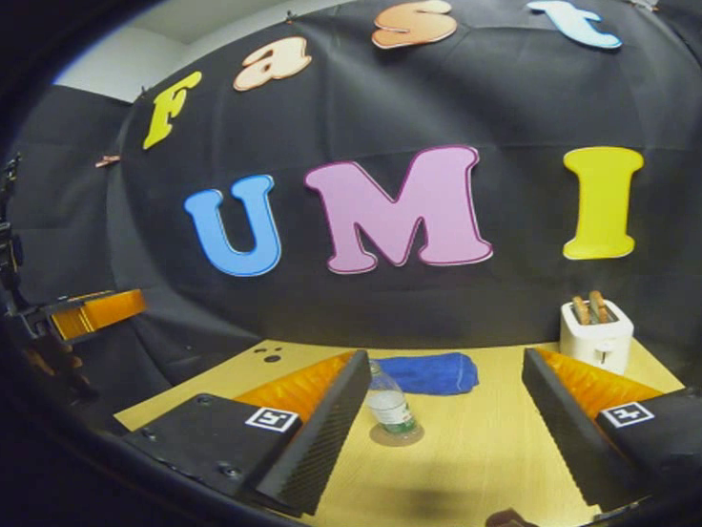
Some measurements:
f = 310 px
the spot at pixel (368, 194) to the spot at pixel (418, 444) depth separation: 8.0 inches
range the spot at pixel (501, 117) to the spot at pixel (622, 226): 14.8 inches
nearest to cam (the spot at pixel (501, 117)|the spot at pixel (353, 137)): the spot at pixel (501, 117)
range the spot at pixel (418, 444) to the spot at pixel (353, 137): 27.5 inches
